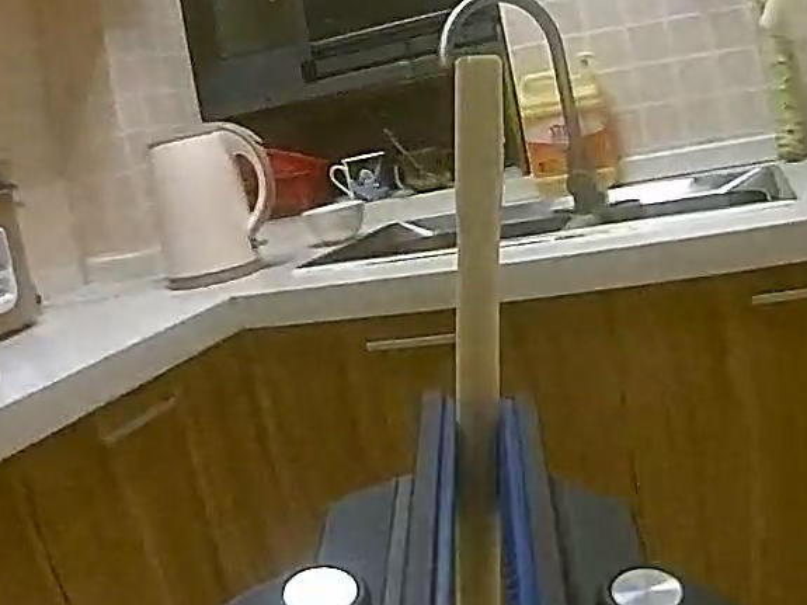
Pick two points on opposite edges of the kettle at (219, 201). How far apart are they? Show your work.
Actual size ≈ 19.1 cm
Edge pixels: (154, 211), (271, 194)
Apparent size = √((271 - 154)² + (211 - 194)²) = 118 px
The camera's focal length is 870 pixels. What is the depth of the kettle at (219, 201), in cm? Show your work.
Distance = focal length × actual size / apparent size = 870 × 19.1 / 118 = 140.8 cm
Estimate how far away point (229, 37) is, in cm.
181.0
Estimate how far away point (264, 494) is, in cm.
118.1
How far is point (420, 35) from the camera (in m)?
1.682
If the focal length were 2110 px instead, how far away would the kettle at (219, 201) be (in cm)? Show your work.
Distance = focal length × actual size / apparent size = 2110 × 19.1 / 118 = 341.5 cm
